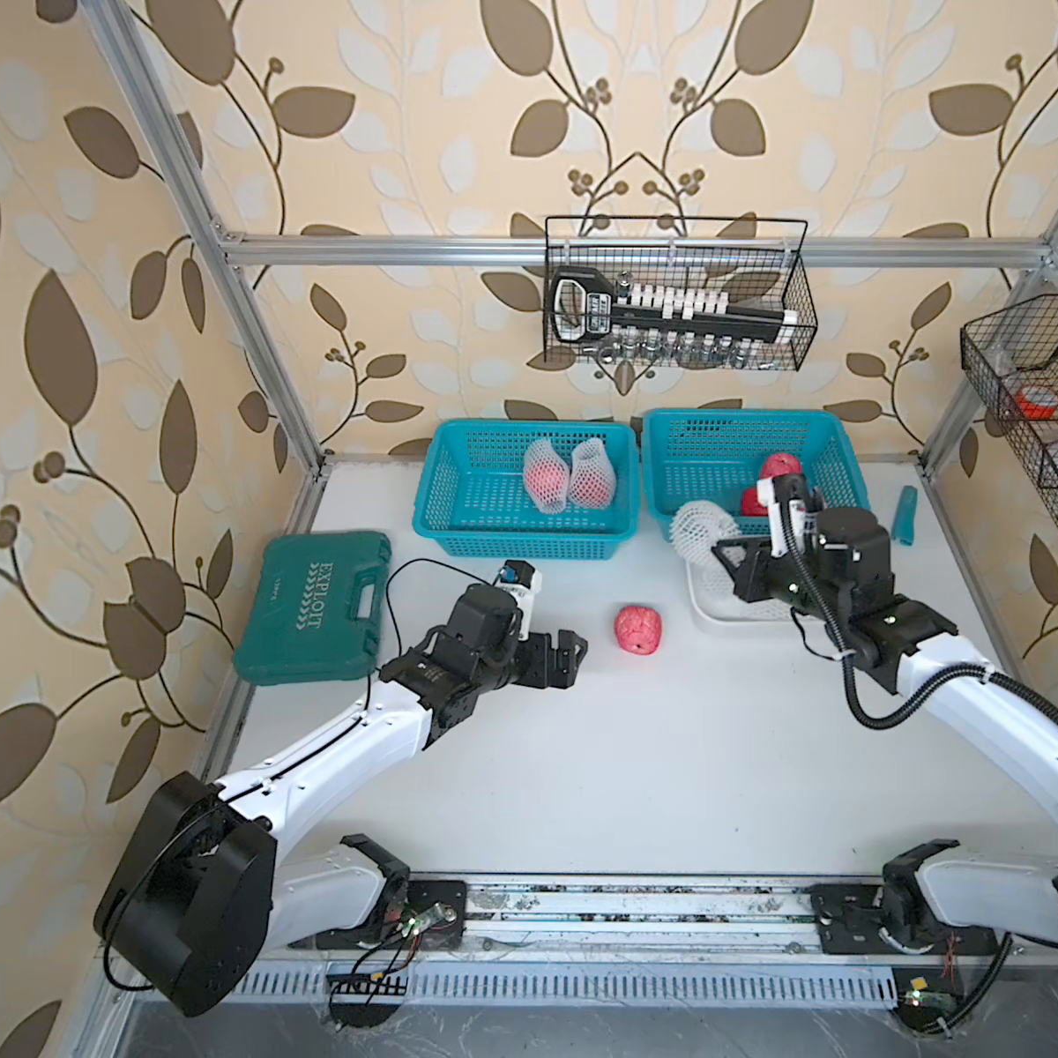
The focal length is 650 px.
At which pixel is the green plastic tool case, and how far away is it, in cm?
(316, 611), 96.5 cm
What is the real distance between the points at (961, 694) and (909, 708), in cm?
4.1
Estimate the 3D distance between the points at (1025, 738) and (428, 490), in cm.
84.6
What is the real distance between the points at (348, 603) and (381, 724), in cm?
46.8
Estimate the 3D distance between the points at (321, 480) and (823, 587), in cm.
93.7
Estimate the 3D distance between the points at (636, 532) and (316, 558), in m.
0.51
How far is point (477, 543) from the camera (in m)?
1.03
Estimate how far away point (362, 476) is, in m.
1.22
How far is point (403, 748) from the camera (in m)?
0.57
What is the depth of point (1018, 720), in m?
0.49
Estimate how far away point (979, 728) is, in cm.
51.5
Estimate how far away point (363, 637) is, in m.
0.94
